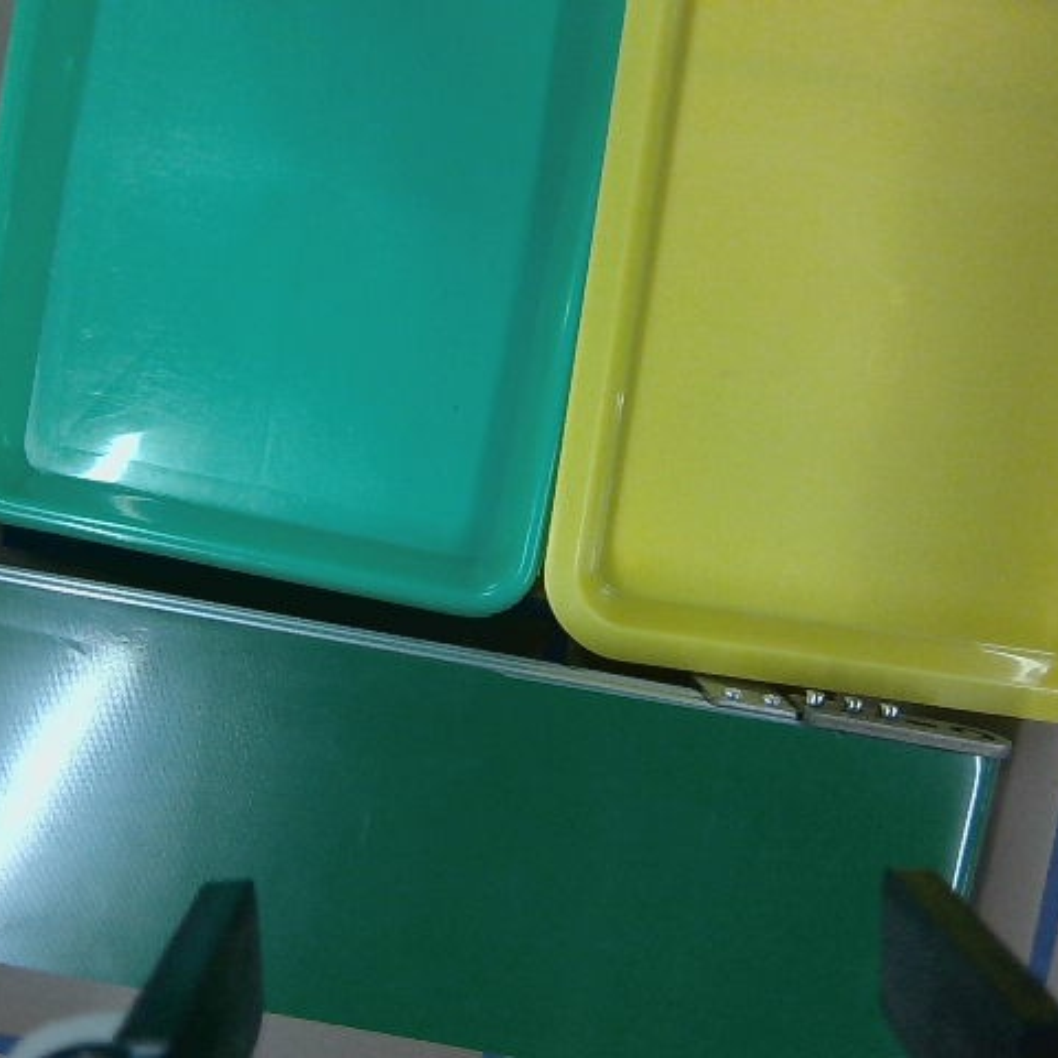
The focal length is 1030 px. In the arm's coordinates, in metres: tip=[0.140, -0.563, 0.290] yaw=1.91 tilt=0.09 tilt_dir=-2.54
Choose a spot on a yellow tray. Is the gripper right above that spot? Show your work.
Yellow tray: pixel (876, 450)
Spot straight below the gripper: (536, 668)
Offset right in the image ≈ 0.148 m
Offset up in the image ≈ 0.082 m
Image right, in the arm's axes = (cos(yaw), sin(yaw)) = (cos(1.91), sin(1.91)) = (-0.333, 0.943)
Image up, in the arm's axes = (-sin(yaw), cos(yaw)) = (-0.943, -0.333)
Move = offset right × image right + offset up × image up = 0.148 × (-0.333, 0.943) + 0.082 × (-0.943, -0.333) = (-0.127, 0.112) m
New position = tip + move = (0.140, -0.563) + (-0.127, 0.112) = (0.013, -0.451) m
Distance to move = √((-0.127)² + 0.112²) = 0.169 m
Lined up (within 0.02 m)? 0.169 ≥ 0.02, so no
